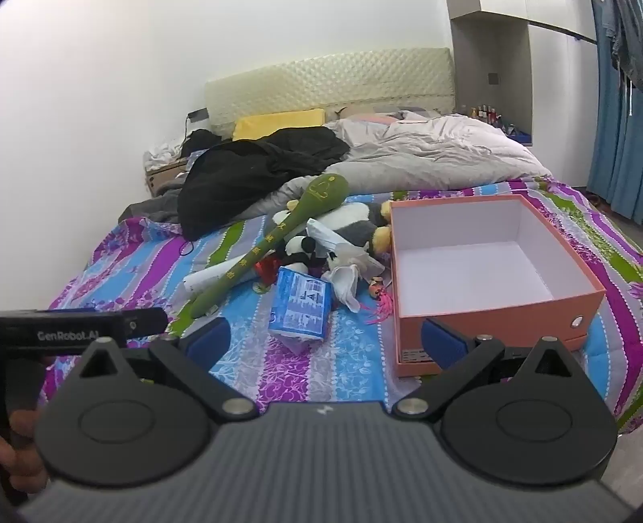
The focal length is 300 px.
Please tell me the depth of the spot at pixel 276,44 as seen from the camera.

Approximately 1.74 m.

What's the distance from my viewpoint to the spot at pixel 388,101?

Maybe 1.87 m.

Which is more close to camera, the spot at pixel 433,175 or the spot at pixel 560,165?

The spot at pixel 433,175, it seems.

Could you estimate how far the spot at pixel 200,131 is from the camera?

The spot at pixel 200,131 sits about 1.92 m away.

How far off is the spot at pixel 235,120 from whoever took this picture?

About 1.97 m from the camera.

Please compute the straight-line distance between the spot at pixel 560,165 and the spot at pixel 395,34.

Somewhere around 1.53 m.

depth of the spot at pixel 395,34

I'd say 1.67 m.

